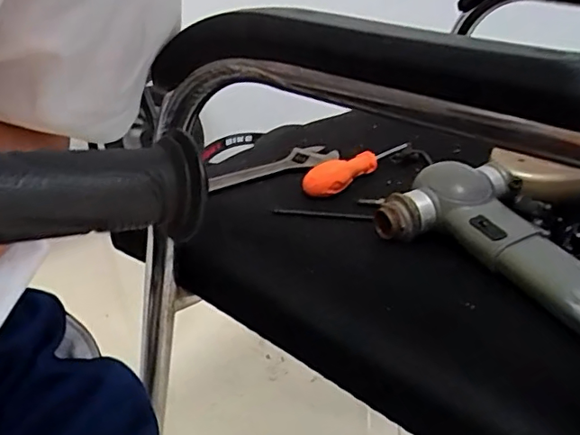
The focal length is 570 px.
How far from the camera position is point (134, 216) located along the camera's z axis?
17.7 centimetres

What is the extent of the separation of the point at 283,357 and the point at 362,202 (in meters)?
0.516

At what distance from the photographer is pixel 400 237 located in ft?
1.582

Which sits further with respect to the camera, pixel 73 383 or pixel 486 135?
pixel 73 383

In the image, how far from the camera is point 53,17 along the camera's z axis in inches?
9.35

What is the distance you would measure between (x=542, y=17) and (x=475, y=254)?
555 mm

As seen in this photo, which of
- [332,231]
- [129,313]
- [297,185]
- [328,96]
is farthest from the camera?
[129,313]

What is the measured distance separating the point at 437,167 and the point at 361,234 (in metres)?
0.101

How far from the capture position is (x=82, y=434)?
0.293 metres

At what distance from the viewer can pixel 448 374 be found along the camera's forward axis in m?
0.380

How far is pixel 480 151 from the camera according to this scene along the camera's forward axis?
25.73 inches

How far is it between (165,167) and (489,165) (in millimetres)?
416

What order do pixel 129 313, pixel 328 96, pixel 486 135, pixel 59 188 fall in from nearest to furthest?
pixel 59 188 → pixel 486 135 → pixel 328 96 → pixel 129 313

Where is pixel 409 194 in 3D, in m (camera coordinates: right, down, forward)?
(0.108, -0.021, 0.514)

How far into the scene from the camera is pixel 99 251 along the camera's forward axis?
0.868 m

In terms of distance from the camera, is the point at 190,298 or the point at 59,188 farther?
the point at 190,298

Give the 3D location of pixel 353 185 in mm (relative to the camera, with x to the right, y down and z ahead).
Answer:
(66, -34, 591)

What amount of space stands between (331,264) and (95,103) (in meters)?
0.215

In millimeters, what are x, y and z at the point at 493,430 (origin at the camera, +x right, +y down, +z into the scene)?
(126, 132, 351)

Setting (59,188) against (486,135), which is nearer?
(59,188)

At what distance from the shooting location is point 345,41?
619 millimetres

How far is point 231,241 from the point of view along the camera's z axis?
465 millimetres
